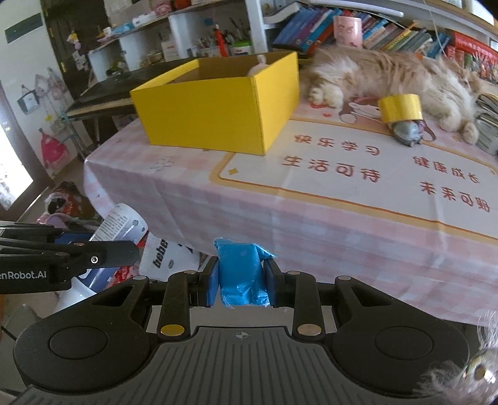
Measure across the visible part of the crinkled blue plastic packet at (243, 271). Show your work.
True size ≈ 3.7 cm
Opposite edges: (243, 305), (244, 242)
Size in pixels = √((244 − 243)² + (305 − 242)²) = 63 px
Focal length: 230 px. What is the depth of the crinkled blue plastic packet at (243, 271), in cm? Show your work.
Distance from the camera = focal length × true size / size in pixels = 230 × 3.7 / 63 = 13.5 cm
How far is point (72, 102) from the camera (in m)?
1.838
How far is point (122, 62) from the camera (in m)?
1.035
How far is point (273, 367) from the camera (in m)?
0.044
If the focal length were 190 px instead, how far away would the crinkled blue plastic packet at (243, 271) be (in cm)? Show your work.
Distance from the camera = focal length × true size / size in pixels = 190 × 3.7 / 63 = 11.2 cm
